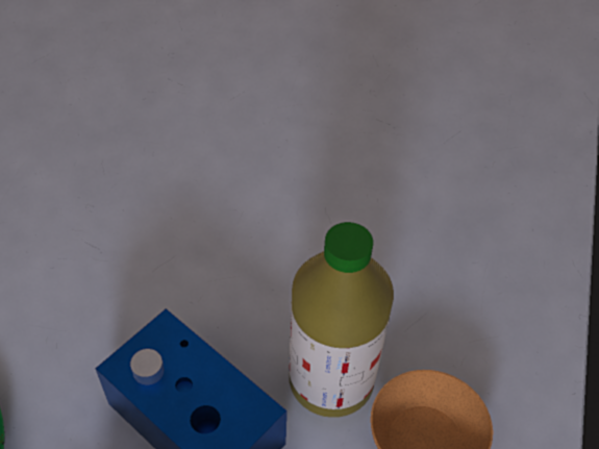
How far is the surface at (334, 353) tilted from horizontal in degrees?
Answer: 90 degrees
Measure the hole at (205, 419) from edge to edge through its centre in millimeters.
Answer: 21 mm
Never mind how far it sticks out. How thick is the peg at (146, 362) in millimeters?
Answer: 22 mm
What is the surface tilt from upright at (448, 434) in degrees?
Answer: 90 degrees
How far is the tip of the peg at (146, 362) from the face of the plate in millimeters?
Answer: 13 mm
